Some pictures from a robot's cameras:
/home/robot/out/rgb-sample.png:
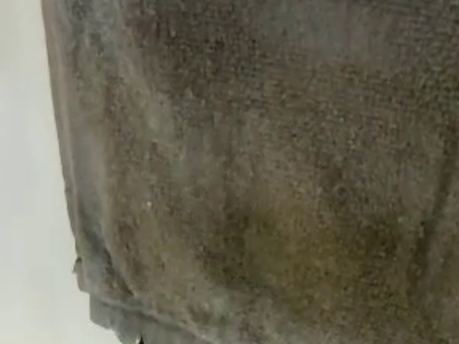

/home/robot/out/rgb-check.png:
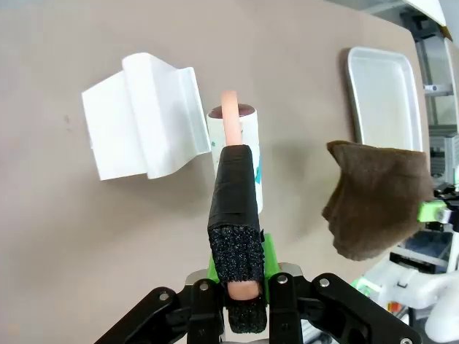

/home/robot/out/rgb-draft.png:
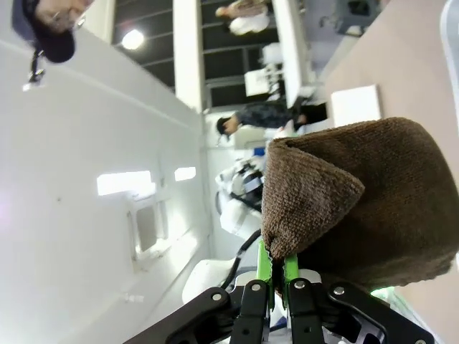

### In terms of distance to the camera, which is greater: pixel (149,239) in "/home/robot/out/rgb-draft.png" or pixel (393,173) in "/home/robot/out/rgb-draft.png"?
pixel (149,239) in "/home/robot/out/rgb-draft.png"

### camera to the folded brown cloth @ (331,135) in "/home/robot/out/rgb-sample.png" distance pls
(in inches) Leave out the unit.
5.9

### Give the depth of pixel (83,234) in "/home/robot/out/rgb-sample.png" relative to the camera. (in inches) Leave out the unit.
7.9

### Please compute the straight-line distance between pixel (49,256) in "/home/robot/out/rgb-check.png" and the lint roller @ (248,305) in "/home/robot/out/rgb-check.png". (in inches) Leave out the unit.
10.6

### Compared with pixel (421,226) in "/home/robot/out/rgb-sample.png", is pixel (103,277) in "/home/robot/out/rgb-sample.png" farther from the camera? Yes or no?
yes

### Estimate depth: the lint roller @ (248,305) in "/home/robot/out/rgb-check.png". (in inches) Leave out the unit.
4.1

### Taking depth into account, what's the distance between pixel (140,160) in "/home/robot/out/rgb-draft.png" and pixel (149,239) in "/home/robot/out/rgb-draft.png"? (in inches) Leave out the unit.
37.7

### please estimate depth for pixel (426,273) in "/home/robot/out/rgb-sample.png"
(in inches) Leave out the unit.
6.0

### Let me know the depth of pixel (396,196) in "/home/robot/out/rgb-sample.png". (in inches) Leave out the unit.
5.8

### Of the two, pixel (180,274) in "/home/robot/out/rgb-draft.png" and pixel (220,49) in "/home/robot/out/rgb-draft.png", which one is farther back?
pixel (220,49) in "/home/robot/out/rgb-draft.png"

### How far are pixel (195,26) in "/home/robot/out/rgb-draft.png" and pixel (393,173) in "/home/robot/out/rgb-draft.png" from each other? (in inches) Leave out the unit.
225.8

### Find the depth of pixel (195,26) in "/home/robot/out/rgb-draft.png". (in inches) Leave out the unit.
189.8

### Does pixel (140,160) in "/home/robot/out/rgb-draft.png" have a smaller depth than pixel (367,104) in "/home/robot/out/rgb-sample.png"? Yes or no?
no

